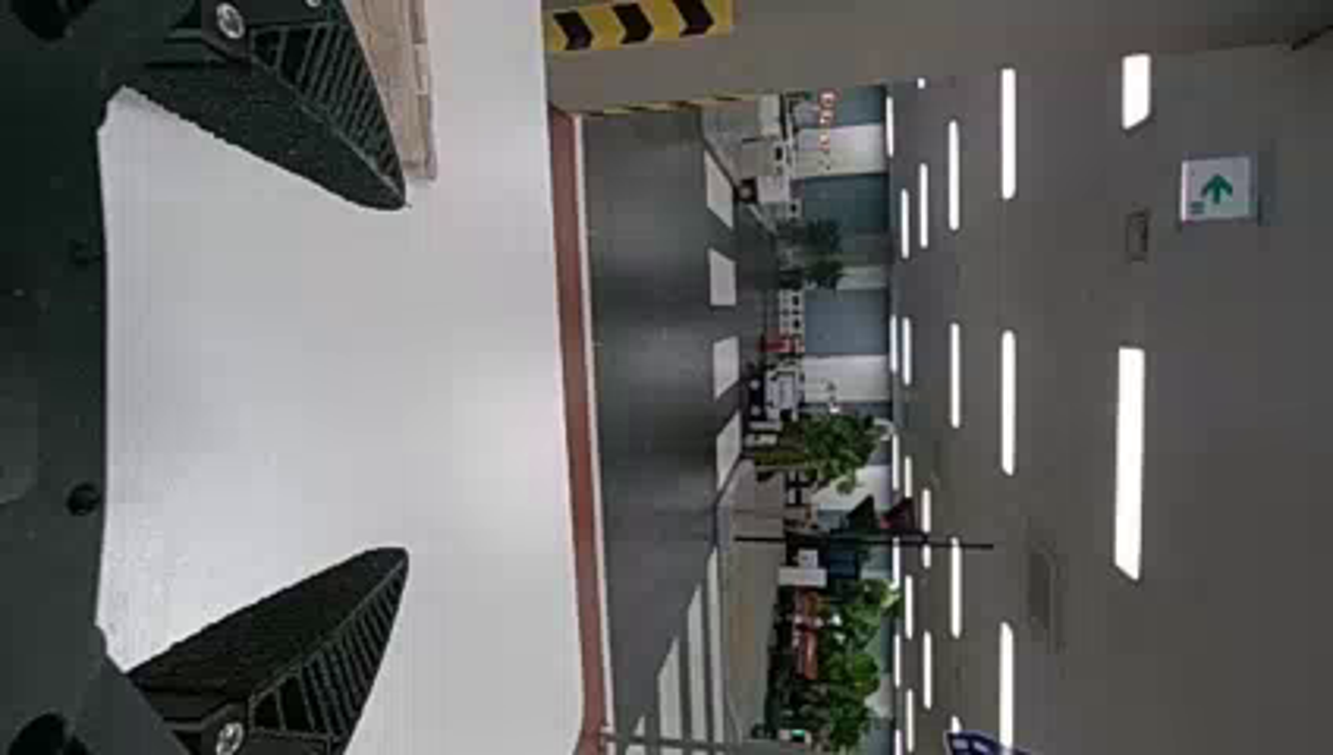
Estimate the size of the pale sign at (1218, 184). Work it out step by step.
Real size ≈ 22.6 cm
Opposite edges: (1218, 158), (1218, 218)
Size in the image = 218 - 158 = 60 px
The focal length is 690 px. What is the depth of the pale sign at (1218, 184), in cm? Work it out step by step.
Depth = focal length × real size / size in the image = 690 × 22.6 / 60 = 259.9 cm
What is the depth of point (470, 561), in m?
0.457
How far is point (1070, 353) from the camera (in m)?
4.649
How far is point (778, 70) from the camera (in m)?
2.481
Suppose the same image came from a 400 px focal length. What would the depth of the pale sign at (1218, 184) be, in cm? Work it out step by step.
Depth = focal length × real size / size in the image = 400 × 22.6 / 60 = 150.7 cm
